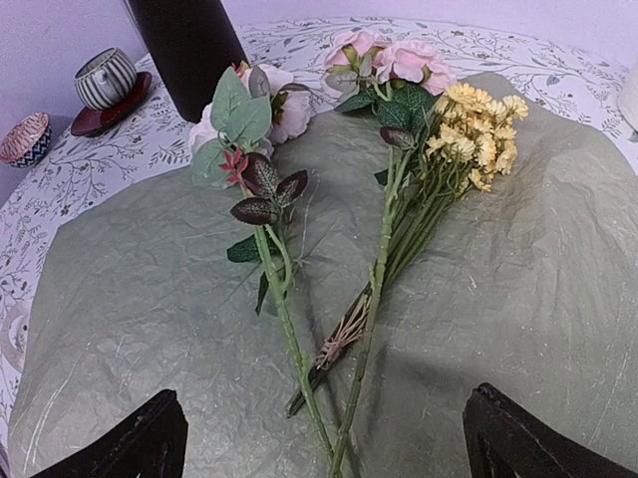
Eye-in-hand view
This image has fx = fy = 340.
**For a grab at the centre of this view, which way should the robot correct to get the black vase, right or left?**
left

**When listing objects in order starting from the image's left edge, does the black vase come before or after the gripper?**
before

